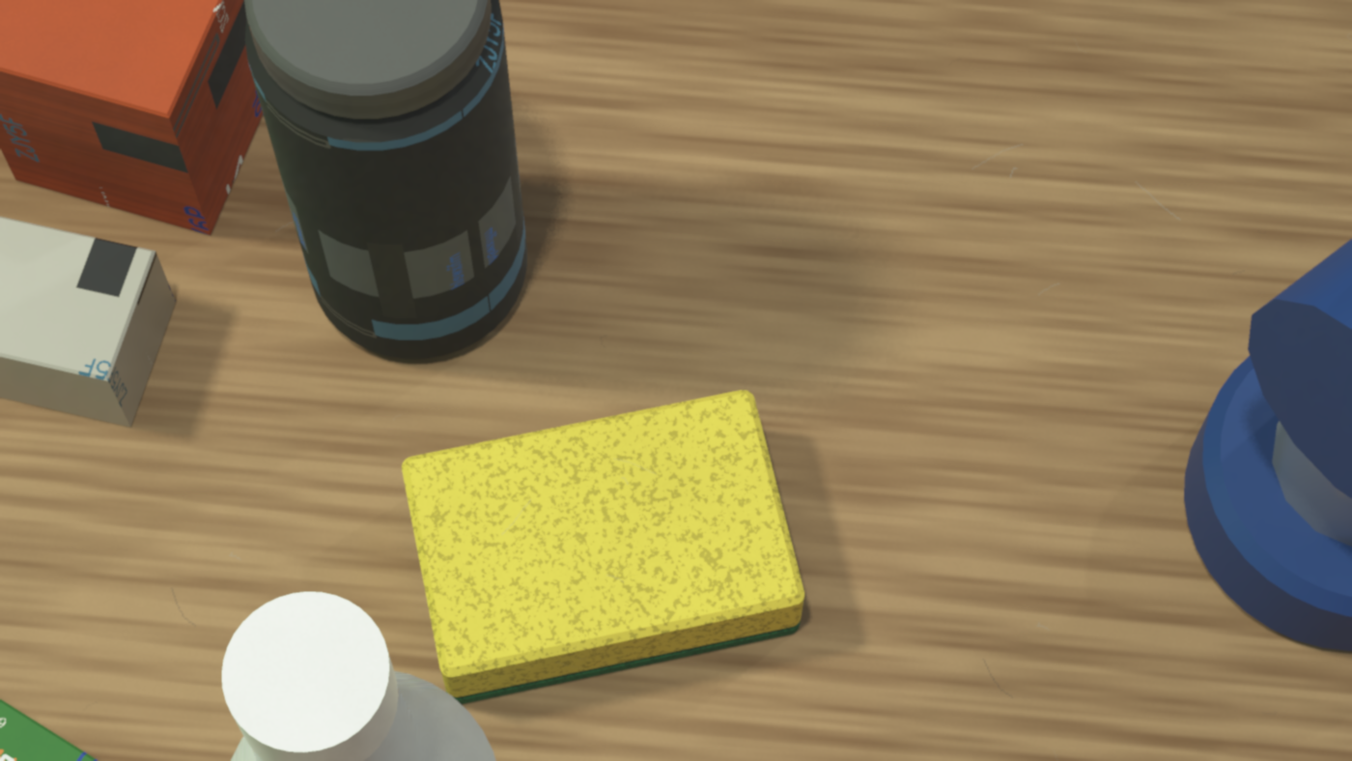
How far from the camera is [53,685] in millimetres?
691

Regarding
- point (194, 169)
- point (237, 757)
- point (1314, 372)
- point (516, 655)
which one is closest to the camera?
point (237, 757)

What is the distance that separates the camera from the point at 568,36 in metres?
0.777

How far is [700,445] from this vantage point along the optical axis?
69.1 cm

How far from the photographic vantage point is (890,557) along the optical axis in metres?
0.708

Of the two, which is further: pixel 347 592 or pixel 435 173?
pixel 347 592

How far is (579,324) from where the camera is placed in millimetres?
737

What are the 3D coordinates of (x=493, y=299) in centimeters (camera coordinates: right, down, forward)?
(-5.2, -2.3, 71.4)

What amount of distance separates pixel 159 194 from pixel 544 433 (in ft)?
0.453

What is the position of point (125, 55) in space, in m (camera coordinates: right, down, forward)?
(-0.151, -0.089, 0.691)

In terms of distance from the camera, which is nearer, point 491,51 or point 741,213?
point 491,51

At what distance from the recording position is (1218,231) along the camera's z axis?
0.750m

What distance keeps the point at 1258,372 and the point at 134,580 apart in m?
0.311

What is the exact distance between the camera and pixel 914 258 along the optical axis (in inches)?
29.37

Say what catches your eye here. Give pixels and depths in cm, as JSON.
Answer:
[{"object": "sponge", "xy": [603, 546], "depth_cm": 67.9}]

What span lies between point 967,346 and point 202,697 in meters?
0.240

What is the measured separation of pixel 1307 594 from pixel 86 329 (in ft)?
1.114

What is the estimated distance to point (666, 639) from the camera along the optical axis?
2.220 ft
